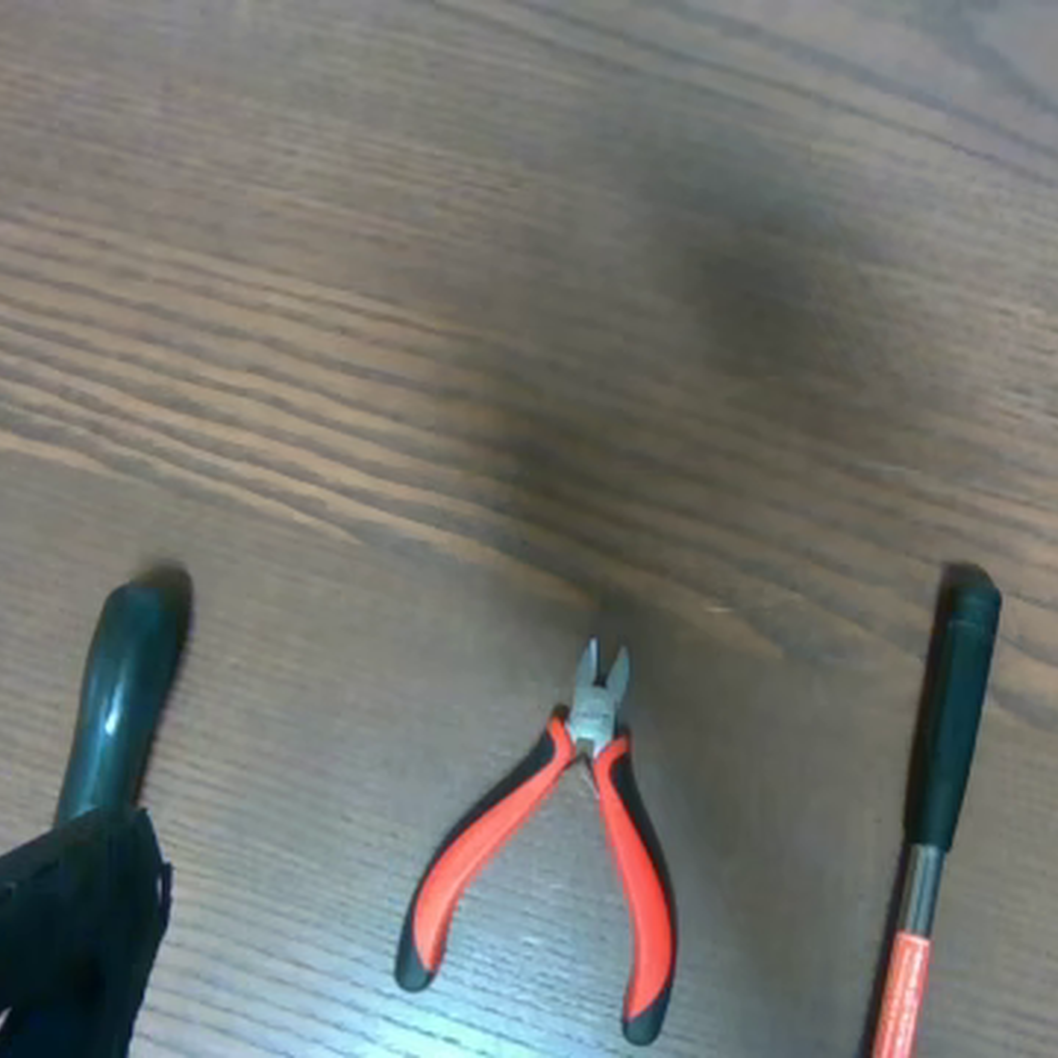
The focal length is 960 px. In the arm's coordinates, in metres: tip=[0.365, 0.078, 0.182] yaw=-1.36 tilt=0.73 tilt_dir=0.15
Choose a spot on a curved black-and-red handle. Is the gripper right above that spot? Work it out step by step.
Curved black-and-red handle: at (495, 818)
Going straight down, the gripper lands at: (585, 821)
Error right in the picture ≈ -0.025 m
Error up in the picture ≈ 0.000 m
Picture right, in the arm's axes = (cos(yaw), sin(yaw)) = (cos(-1.36), sin(-1.36)) = (0.209, -0.978)
Picture up, in the arm's axes = (-sin(yaw), cos(yaw)) = (0.978, 0.209)
Move = error right * picture right + error up * picture up = -0.025 * (0.209, -0.978) + 0.000 * (0.978, 0.209) = (-0.005, 0.024) m
New position = tip + move = (0.365, 0.078) + (-0.005, 0.024) = (0.360, 0.102) m
Length of the move = sqrt((-0.005)^2 + 0.024^2) = 0.025 m
Lined up (within 0.02 m)? 0.025 >= 0.02, so no
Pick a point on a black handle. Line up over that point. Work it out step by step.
Black handle: at (142, 627)
Going straight down, the gripper lands at: (585, 821)
Error right in the picture ≈ -0.127 m
Error up in the picture ≈ 0.051 m
Picture right, in the arm's axes = (cos(yaw), sin(yaw)) = (cos(-1.36), sin(-1.36)) = (0.209, -0.978)
Picture up, in the arm's axes = (-sin(yaw), cos(yaw)) = (0.978, 0.209)
Move = error right * picture right + error up * picture up = -0.127 * (0.209, -0.978) + 0.051 * (0.978, 0.209) = (0.023, 0.135) m
New position = tip + move = (0.365, 0.078) + (0.023, 0.135) = (0.388, 0.213) m
Length of the move = sqrt(0.023^2 + 0.135^2) = 0.137 m
Lined up before the move (within 0.02 m)? 0.137 >= 0.02, so no
